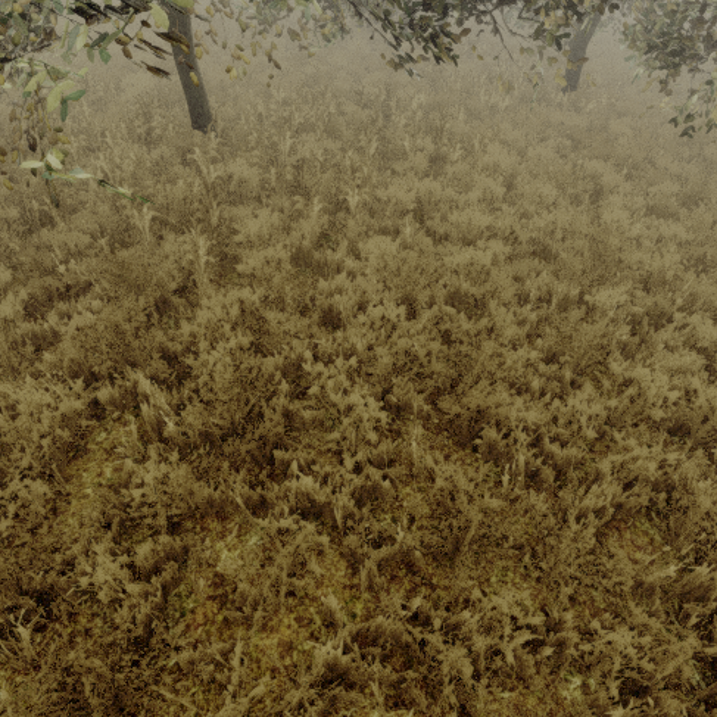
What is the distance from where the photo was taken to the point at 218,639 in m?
2.91

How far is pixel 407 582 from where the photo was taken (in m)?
3.20

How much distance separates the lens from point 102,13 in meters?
2.77

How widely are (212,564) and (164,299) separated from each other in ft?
10.0

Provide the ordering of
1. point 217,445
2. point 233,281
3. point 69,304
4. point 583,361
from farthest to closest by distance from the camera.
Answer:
point 233,281, point 69,304, point 583,361, point 217,445

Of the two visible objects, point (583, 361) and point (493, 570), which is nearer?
point (493, 570)

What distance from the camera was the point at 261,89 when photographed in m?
10.8

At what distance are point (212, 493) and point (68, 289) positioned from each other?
3.55 m

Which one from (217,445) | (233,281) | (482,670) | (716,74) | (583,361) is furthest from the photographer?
(716,74)

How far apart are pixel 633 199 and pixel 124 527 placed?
8278mm

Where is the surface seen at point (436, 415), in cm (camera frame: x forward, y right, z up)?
(396, 67, -49)

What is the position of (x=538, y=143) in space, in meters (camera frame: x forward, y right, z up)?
(10.02, 3.89, 4.64)

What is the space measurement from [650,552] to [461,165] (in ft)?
21.5

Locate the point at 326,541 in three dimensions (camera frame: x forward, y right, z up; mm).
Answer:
(2885, -193, -1114)

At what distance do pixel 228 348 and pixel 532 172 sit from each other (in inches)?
269

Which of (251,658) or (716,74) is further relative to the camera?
(716,74)

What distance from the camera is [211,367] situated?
4063mm

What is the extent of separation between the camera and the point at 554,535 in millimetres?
3067

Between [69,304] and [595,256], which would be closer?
[69,304]

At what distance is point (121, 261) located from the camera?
4.80 meters

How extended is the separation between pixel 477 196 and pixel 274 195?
3.05 m

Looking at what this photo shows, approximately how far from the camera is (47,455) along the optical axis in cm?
333

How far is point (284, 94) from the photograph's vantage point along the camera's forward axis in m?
10.1
